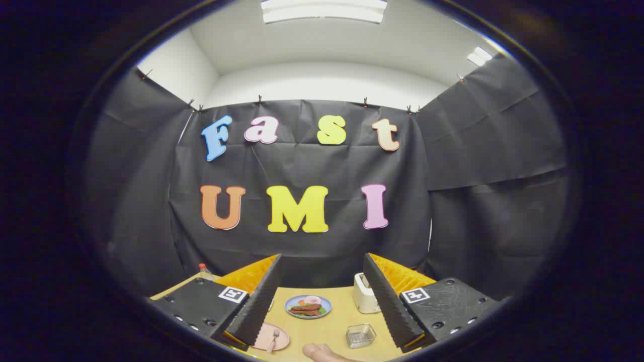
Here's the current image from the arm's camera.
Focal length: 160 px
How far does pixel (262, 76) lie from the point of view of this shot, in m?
Roughly 1.111 m from the viewpoint.
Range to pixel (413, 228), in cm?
It's 85.7 cm away.
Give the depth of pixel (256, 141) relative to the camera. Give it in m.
Depth: 0.933 m.
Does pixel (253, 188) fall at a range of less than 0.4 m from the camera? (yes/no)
no
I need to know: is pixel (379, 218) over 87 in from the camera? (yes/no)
no
